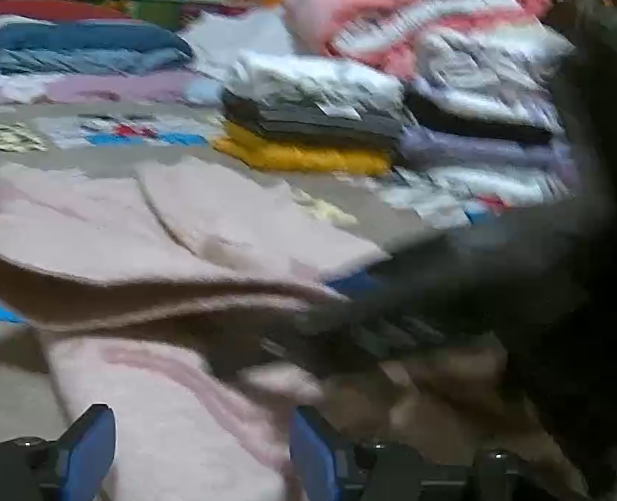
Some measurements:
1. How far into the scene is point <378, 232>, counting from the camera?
20 in.
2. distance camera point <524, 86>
28 in.
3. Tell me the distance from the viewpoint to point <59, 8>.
58 in.
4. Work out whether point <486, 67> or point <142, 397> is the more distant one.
Point <486, 67>.
